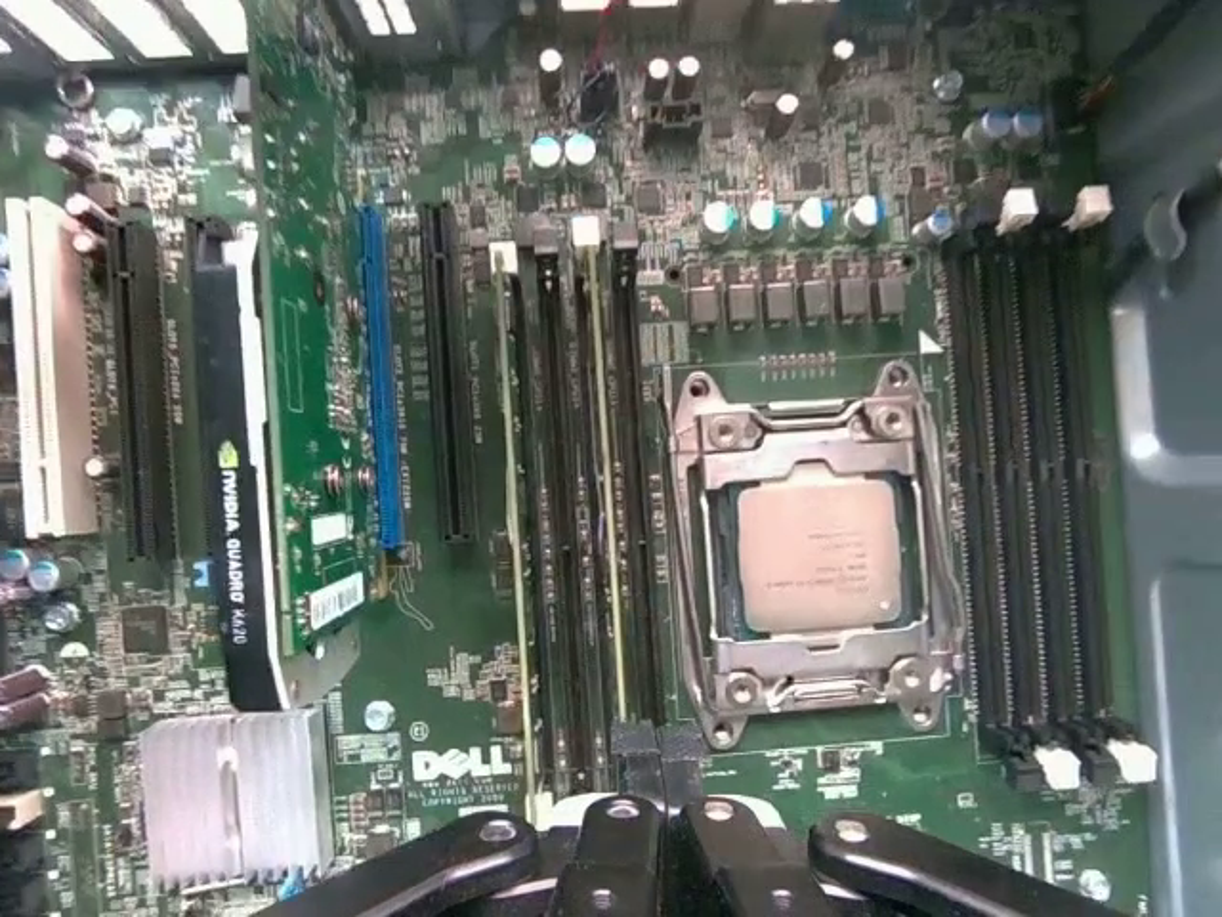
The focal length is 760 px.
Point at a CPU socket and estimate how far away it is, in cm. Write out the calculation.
Position in the image: (810, 554)
Edge pixels: (801, 402), (827, 708)
Apparent span = √((827 − 801)² + (708 − 402)²) = 307 px
Actual span ≈ 8.4 cm
Distance from the camera = focal length × actual span ÷ apparent span = 760 × 8.4 ÷ 307 = 20.8 cm
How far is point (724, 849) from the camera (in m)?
0.09
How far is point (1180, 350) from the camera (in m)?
0.20
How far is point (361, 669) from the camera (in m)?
0.20
